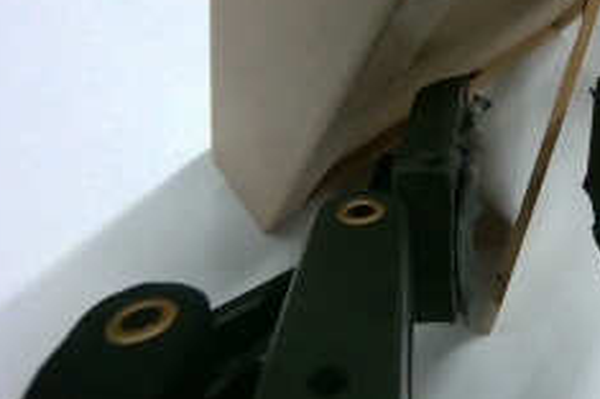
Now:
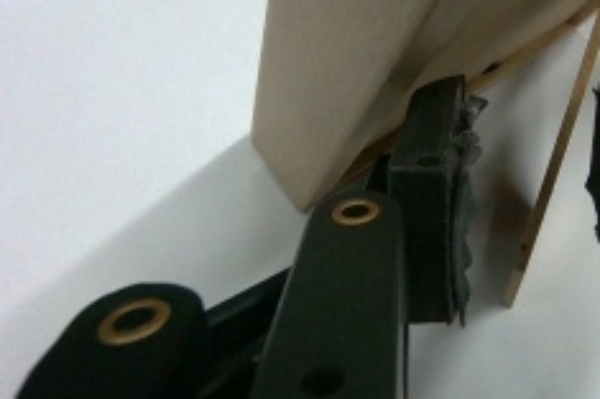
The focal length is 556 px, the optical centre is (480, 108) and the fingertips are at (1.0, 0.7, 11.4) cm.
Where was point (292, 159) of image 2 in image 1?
[253, 179]
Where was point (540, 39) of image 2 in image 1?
[523, 44]
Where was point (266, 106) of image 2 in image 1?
[221, 124]
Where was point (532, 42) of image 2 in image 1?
[513, 45]
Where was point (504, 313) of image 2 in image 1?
[483, 338]
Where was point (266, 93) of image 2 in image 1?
[220, 112]
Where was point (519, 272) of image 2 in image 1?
[496, 302]
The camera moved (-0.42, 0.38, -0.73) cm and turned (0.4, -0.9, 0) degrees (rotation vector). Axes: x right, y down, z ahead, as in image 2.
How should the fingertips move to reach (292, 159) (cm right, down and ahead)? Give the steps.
Match in image 1: (253, 179)
Lens distortion: small
With the camera's turn undone = (253, 179) rotated by (-0.4, 0.9, 0) degrees = (263, 182)
Shift in x = 263 - 292 = -29 px
Pixels from centre = 263 - 480 = -217 px
Depth = (focal length * move right - pixels from centre * move ahead) / shift = (556 * (-0.42) - (-217) * (-0.73)) / (-29) = (-233.52 - 158.41) / (-29) = -391.93 / (-29) = 13.5 cm
Right of the camera = (x - centre x) * depth / focal length = (292 - 480) * 13.5 / 556 = -4.6 cm
Down from the camera = (y - centre y) * depth / focal length = (159 - 108) * 13.5 / 556 = 1.2 cm
Offset = (right, down, depth) - fingertips = (-4.6, 1.2, 13.5) - (1.0, 0.7, 11.4) = (-5.6, 0.5, 2.1) cm
If I closed now, would that point be between the fingertips? no
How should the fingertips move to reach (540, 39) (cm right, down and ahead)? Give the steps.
Match in image 1: (523, 44)
Lens distortion: small
With the camera's turn undone = (523, 44) rotated by (-0.4, 0.9, 0) degrees = (532, 48)
Shift in y = 48 - 39 = 9 px, too small to triangulate
Depth by eye: about 18.8 cm
Right of the camera = (x - centre x) * depth / focal length = (540 - 480) * 18.8 / 556 = 2.0 cm
Down from the camera = (y - centre y) * depth / focal length = (39 - 108) * 18.8 / 556 = -2.3 cm
Offset = (right, down, depth) - fingertips = (2.0, -2.3, 18.8) - (1.0, 0.7, 11.4) = (1.0, -3.0, 7.4) cm
If I closed now, would that point be between the fingertips? no
